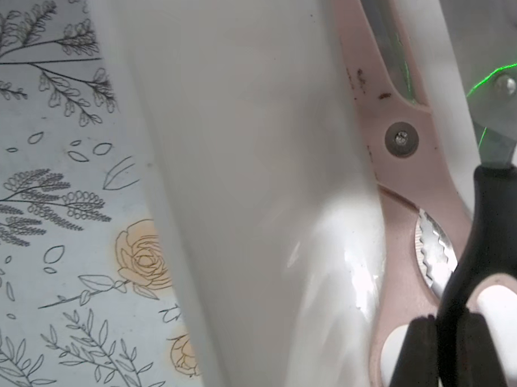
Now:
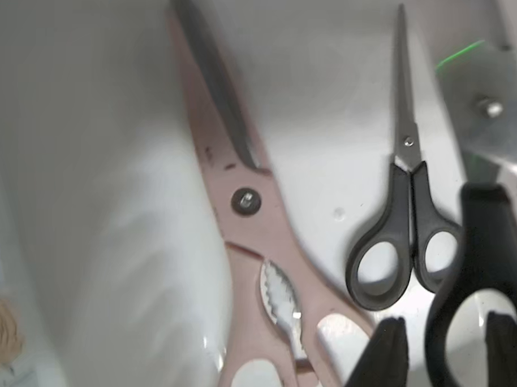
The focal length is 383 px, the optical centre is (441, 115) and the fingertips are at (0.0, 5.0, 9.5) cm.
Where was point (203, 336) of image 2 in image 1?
[356, 287]
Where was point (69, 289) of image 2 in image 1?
[221, 232]
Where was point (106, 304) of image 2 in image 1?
[261, 249]
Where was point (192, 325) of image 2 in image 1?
[345, 273]
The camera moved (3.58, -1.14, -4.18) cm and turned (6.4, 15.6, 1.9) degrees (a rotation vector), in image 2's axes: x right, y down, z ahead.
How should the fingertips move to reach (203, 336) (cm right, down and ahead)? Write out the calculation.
Match in image 1: (356, 287)
Lens distortion: small, but non-square pixels can throw off triangulation
Depth by eye ≈ 16.5 cm
Right of the camera ≈ -10.3 cm
Down from the camera ≈ 9.0 cm
From the fingertips = (right, down, depth) - fingertips = (-10.3, 9.0, 16.5) - (0.0, 5.0, 9.5) = (-10.3, 4.0, 7.0) cm
Between the fingers? no
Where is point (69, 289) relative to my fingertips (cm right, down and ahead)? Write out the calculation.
Match in image 1: (221, 232)
Lens distortion: small, but non-square pixels can throw off triangulation
Depth by eye ≈ 10.5 cm
Right of the camera ≈ -10.2 cm
Down from the camera ≈ 4.5 cm
From the fingertips = (right, down, depth) - fingertips = (-10.2, 4.5, 10.5) - (0.0, 5.0, 9.5) = (-10.2, -0.5, 1.0) cm
Between the fingers? no
